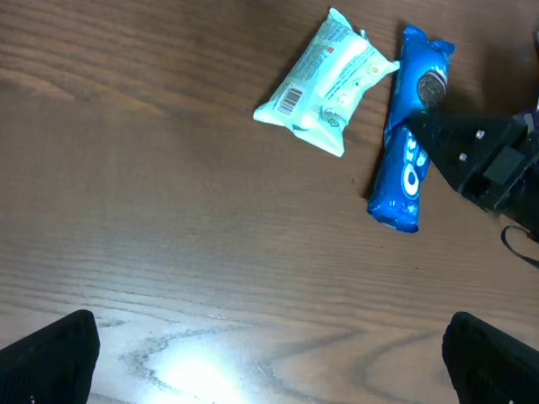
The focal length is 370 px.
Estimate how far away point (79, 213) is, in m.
0.30
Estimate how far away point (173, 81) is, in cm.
32.0
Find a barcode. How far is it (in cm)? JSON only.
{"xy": [290, 100], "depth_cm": 31.0}
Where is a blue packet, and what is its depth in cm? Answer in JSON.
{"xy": [421, 76], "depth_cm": 33.4}
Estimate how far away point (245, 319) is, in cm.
33.2
